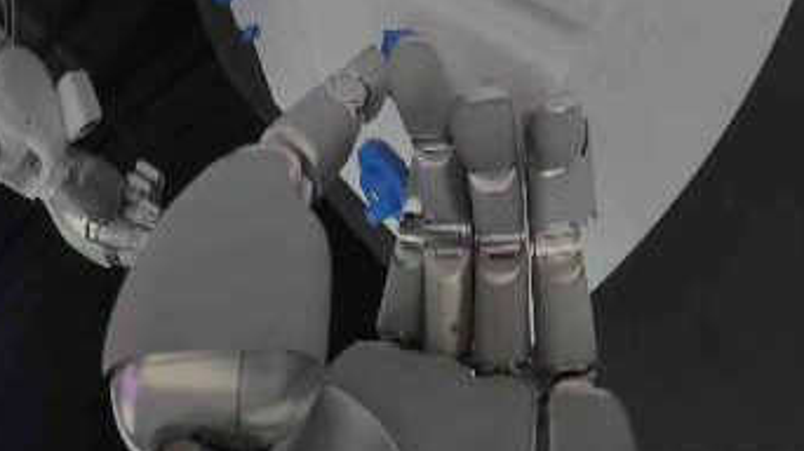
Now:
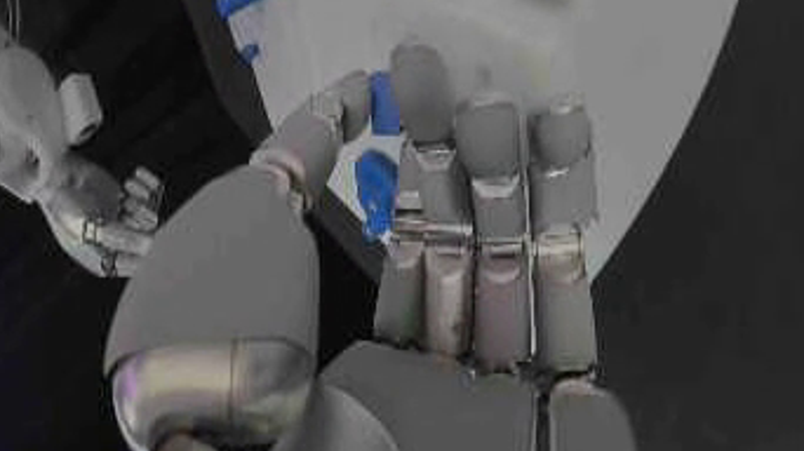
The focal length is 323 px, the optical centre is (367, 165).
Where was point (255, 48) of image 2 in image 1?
[255, 27]
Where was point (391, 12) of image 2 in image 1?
[395, 10]
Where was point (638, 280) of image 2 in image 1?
[637, 293]
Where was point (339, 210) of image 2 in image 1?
[347, 195]
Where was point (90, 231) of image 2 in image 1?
[93, 230]
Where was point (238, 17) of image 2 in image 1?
[239, 0]
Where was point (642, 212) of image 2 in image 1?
[646, 233]
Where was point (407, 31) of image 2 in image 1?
[410, 28]
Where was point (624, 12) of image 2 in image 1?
[644, 40]
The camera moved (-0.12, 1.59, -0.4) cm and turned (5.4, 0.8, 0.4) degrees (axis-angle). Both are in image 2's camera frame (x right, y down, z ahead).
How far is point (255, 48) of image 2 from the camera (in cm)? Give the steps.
In image 1: (255, 27)
Lens distortion: too large to triangulate
Estimated depth ~ 27.5 cm
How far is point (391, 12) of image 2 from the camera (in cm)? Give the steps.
In image 1: (395, 10)
Lens distortion: too large to triangulate
Estimated depth ~ 14.7 cm
